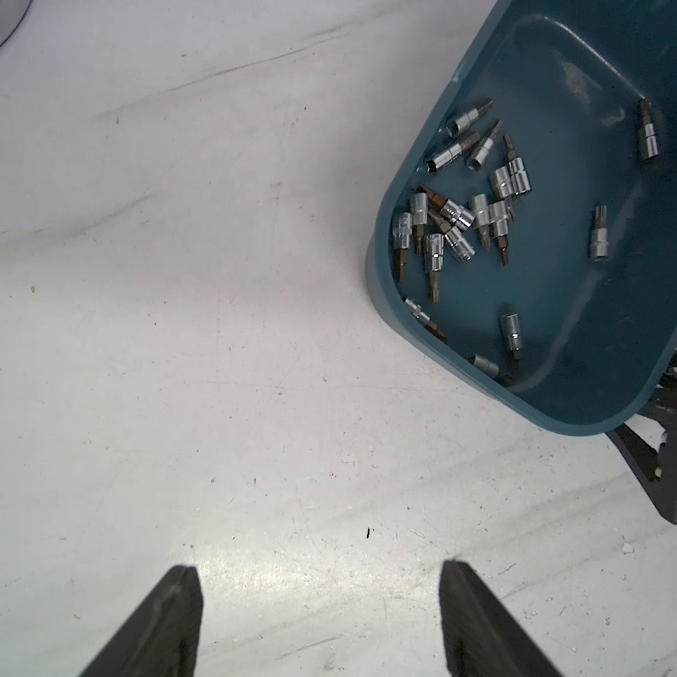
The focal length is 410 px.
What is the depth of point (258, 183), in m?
0.24
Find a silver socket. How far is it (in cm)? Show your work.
Pixel: (463, 120)
Opposite edges: (447, 131), (492, 99)
Apparent size = sqrt((492 - 447)**2 + (131 - 99)**2) = 55 px
Real size ~ 3.4 cm
Depth = focal length * real size / apparent size = 410 * 3.4 / 55 = 25.3 cm
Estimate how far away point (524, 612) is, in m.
0.27
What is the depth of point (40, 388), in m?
0.22
